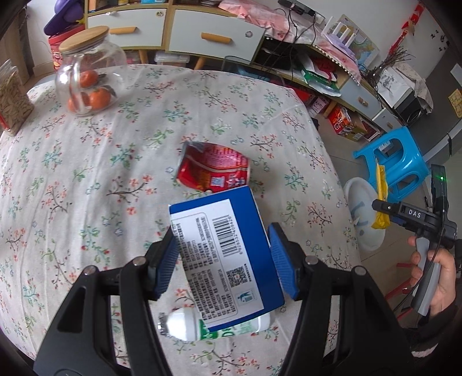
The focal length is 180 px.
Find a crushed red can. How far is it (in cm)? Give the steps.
Location: (212, 172)
Edges: (180, 162), (249, 175)
Span in the image = √((249 − 180)² + (175 − 162)²) = 70 px
True span ≈ 7.5 cm
Distance = focal length × true span / span in the image = 180 × 7.5 / 70 = 19.3 cm
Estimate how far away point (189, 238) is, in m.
0.10
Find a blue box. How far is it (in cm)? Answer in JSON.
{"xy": [228, 257], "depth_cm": 10.1}
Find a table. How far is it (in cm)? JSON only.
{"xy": [87, 162], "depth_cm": 18.2}
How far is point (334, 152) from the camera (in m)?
0.89
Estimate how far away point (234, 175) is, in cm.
19.5
